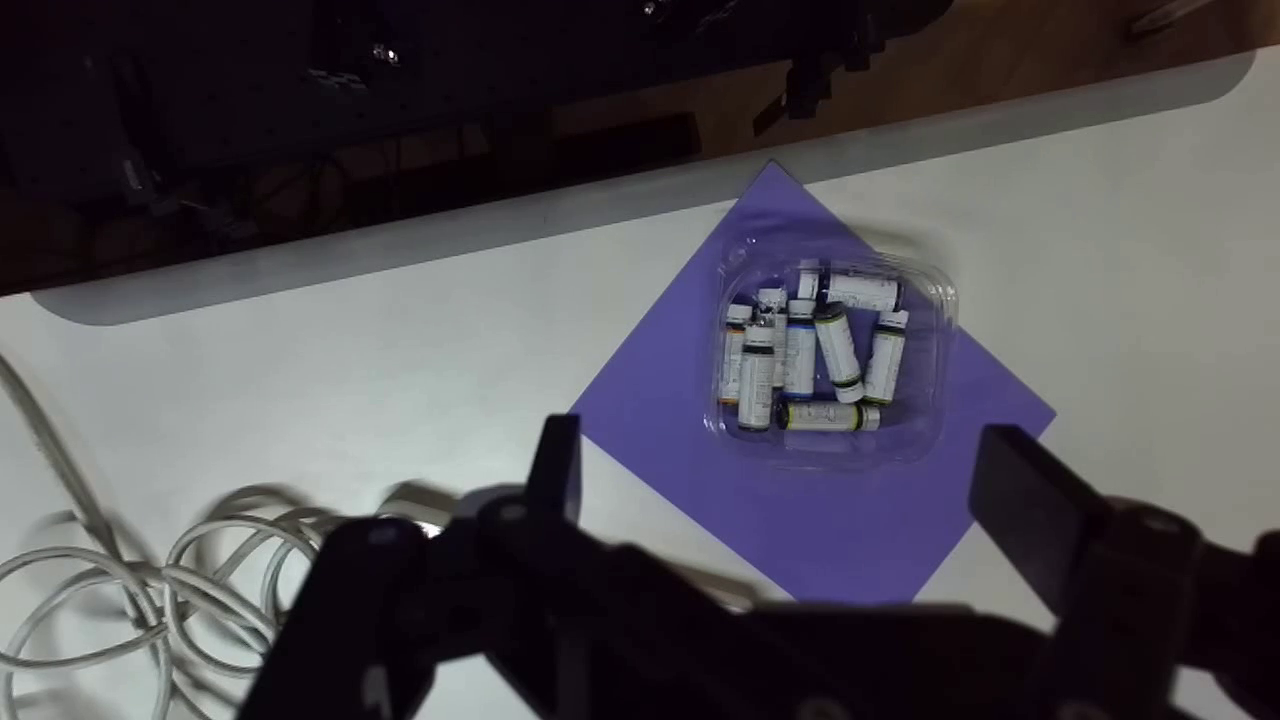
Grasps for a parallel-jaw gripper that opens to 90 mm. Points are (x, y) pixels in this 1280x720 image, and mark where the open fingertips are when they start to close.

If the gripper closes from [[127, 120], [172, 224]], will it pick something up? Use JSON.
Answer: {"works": true}

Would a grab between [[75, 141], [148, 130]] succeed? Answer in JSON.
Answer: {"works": true}

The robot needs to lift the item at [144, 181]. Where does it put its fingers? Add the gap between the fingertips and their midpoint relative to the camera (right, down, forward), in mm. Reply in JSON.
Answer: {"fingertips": [[93, 133], [133, 123]], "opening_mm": 27, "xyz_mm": [-367, -163, 508]}

